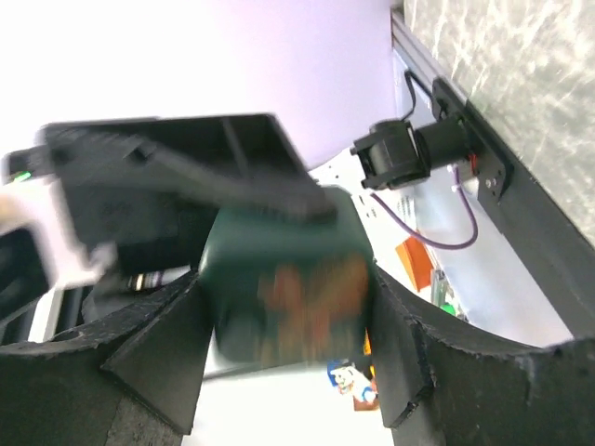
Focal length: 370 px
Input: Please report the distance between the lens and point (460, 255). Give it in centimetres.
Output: 71.2 centimetres
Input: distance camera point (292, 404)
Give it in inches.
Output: 46.5 inches
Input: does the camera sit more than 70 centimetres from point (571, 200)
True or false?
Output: false
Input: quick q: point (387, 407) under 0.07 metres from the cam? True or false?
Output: false
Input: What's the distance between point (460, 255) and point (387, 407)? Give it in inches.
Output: 26.6 inches
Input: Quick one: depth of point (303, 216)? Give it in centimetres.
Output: 12.6 centimetres
